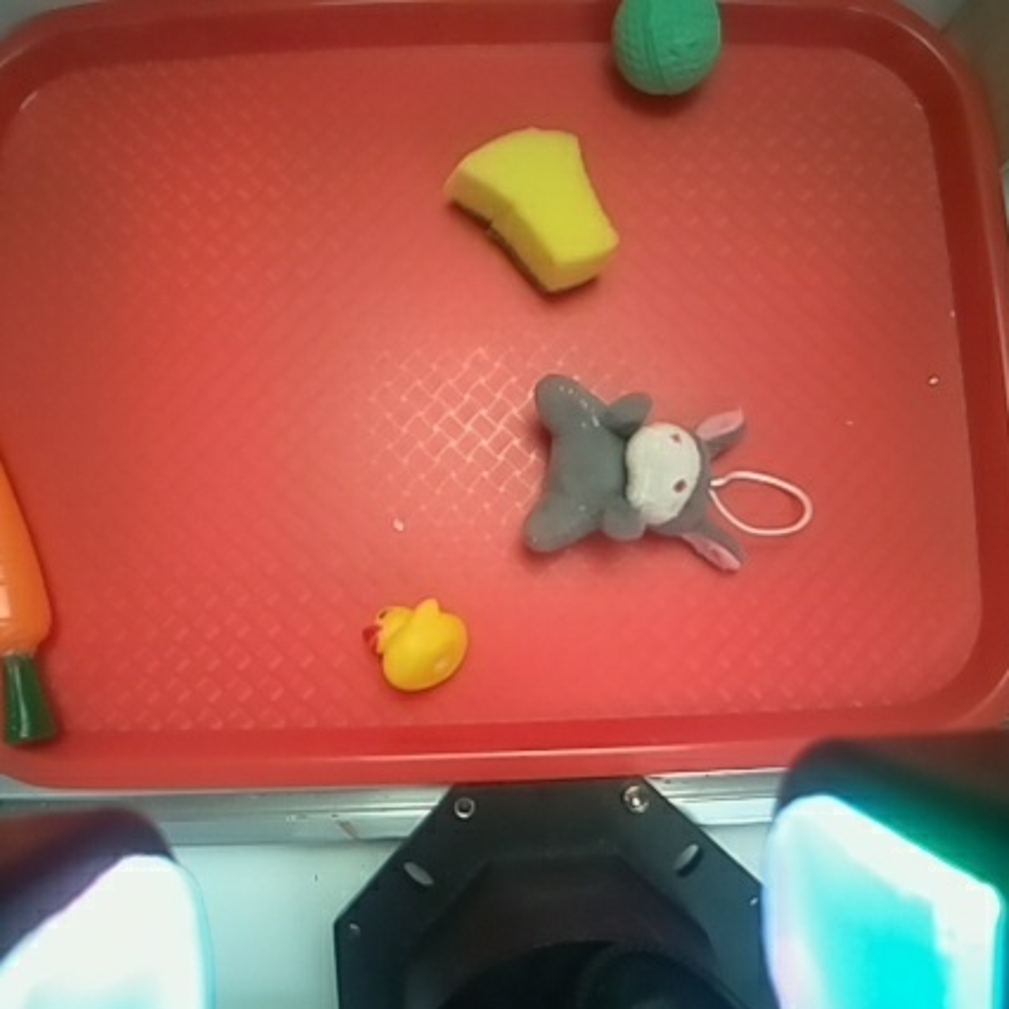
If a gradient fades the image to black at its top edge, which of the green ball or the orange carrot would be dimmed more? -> the green ball
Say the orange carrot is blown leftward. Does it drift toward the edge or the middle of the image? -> the edge
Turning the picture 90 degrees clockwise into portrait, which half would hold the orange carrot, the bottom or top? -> top
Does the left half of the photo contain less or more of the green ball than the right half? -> less
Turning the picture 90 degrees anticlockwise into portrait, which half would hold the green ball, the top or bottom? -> top
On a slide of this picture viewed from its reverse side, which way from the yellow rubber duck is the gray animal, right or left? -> left
